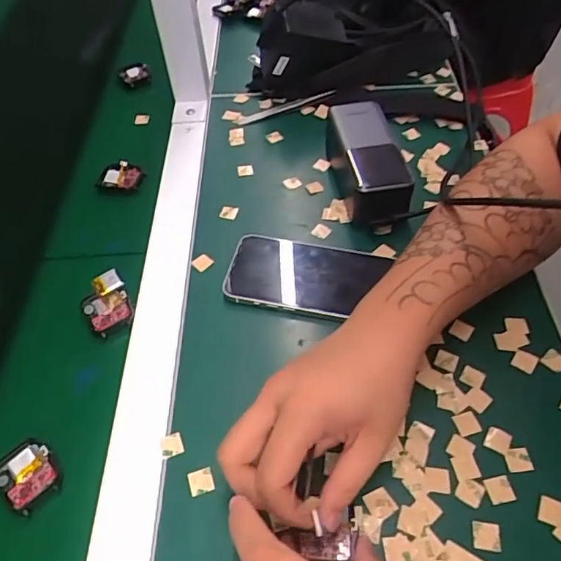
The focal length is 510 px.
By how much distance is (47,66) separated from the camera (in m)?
1.263

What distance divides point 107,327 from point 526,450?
1.065ft

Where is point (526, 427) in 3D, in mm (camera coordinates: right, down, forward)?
(171, 102, 356)

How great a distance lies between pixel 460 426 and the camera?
14.09 inches

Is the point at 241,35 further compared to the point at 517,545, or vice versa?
the point at 241,35

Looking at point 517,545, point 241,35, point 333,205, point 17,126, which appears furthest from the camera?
point 17,126

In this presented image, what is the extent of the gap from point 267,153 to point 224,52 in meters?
0.319

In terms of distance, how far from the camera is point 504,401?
0.369 meters

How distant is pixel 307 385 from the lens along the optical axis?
11.38 inches

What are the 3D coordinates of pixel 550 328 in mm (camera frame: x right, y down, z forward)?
(212, 38, 403)

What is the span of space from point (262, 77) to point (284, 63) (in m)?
0.040

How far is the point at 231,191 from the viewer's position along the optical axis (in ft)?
1.702

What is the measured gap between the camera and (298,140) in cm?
57.8

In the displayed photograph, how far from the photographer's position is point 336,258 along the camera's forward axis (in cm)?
44.9

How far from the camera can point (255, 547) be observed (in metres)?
0.236

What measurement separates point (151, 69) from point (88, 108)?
0.785m

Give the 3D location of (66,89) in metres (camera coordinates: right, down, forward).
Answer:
(-0.555, -0.495, 1.316)

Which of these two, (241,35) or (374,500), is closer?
(374,500)

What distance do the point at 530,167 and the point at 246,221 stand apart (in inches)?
9.71

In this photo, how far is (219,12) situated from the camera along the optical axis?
0.775 metres

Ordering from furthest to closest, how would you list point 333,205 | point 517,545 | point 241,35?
point 241,35
point 333,205
point 517,545

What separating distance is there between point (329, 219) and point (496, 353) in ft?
0.635

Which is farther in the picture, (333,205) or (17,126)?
(17,126)
